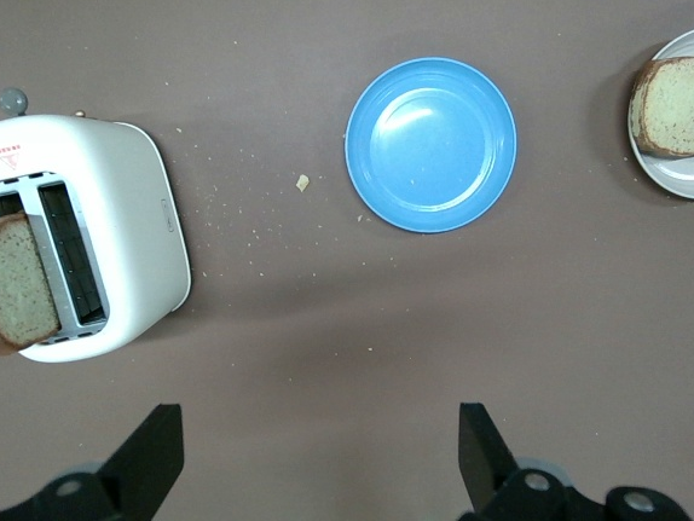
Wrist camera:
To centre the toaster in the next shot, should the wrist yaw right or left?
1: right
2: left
2: left

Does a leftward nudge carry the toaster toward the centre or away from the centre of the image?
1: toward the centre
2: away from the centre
2: away from the centre

